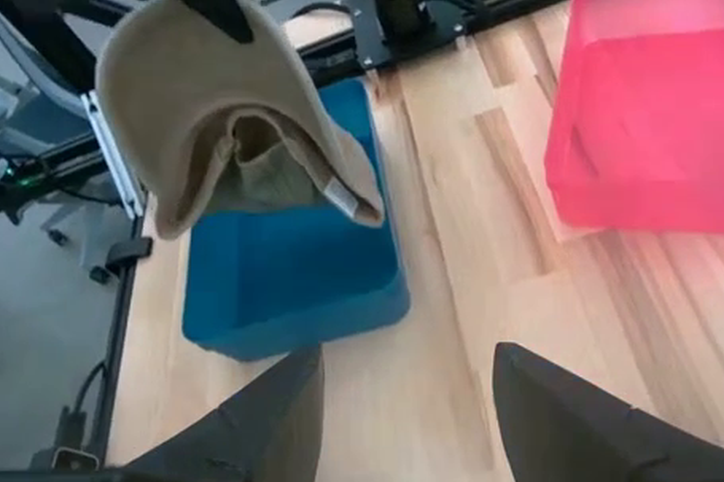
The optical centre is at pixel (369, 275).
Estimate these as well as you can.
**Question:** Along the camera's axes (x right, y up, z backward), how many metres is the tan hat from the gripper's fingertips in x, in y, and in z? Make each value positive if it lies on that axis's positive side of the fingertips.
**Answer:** (-0.109, 0.119, -0.279)

